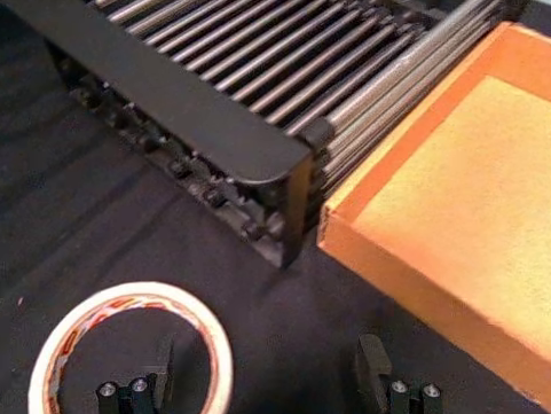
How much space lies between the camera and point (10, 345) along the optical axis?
0.714ft

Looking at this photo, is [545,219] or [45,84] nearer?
[545,219]

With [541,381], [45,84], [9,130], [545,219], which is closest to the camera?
[541,381]

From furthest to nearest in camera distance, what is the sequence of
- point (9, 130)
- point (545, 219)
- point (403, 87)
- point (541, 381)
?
1. point (9, 130)
2. point (545, 219)
3. point (403, 87)
4. point (541, 381)

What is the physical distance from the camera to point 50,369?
8.06 inches

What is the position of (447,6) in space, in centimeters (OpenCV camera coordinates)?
(12.8, -14.9, 34.3)

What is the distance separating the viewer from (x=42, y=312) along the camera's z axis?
228mm

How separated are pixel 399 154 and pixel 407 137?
0.011 metres

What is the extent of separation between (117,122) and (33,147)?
61mm

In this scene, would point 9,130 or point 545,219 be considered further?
point 9,130

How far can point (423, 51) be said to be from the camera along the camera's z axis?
0.232 metres

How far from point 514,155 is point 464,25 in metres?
0.086

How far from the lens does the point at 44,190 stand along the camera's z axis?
277 mm

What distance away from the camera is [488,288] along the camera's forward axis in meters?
0.237

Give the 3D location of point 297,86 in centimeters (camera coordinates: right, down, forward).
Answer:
(1.5, -8.5, 32.1)

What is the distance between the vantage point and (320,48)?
0.348 metres

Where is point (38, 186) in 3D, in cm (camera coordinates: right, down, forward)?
(-15.1, -1.3, 27.9)

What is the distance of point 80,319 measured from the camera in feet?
0.719

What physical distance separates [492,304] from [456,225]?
48 mm

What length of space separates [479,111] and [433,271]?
132 mm

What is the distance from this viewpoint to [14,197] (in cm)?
27.4

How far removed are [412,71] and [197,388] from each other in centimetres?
19.3
